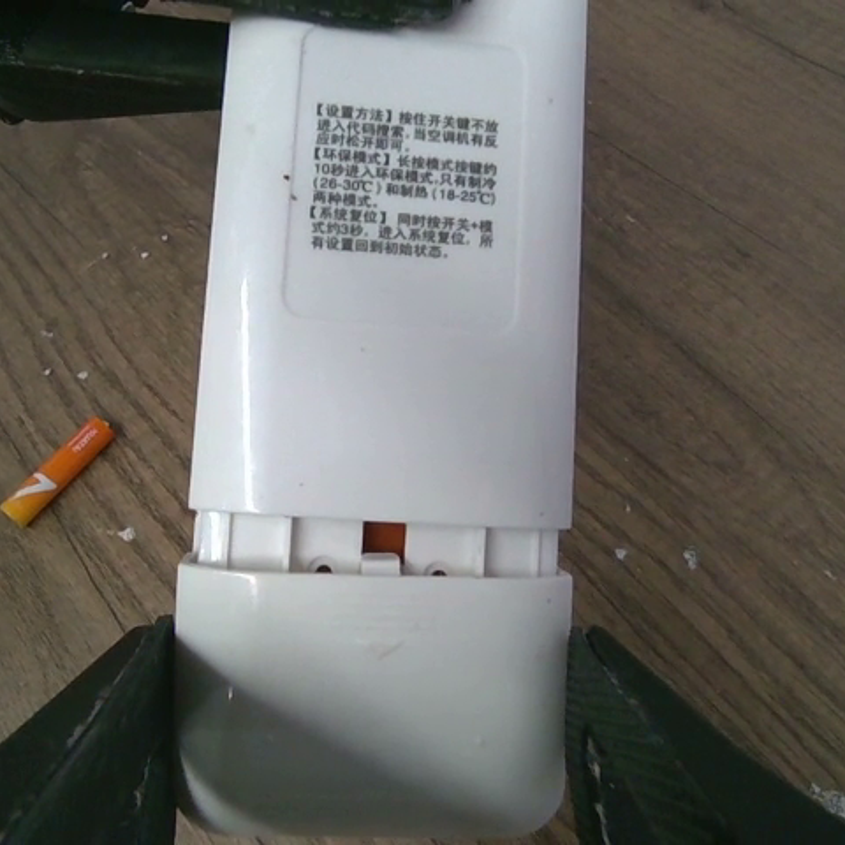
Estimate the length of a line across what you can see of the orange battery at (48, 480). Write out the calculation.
Real span ≈ 4.3 cm
Edge pixels: (11, 518), (107, 422)
Span in the image = sqrt((107 - 11)^2 + (518 - 422)^2) = 136 px
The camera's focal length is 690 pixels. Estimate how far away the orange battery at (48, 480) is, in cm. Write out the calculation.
Distance = focal length * real span / span in the image = 690 * 4.3 / 136 = 21.8 cm
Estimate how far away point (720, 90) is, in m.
0.35
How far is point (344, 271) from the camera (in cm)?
9.2
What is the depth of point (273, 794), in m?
0.09
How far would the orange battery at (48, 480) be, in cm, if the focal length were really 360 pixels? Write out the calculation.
Distance = focal length * real span / span in the image = 360 * 4.3 / 136 = 11.4 cm
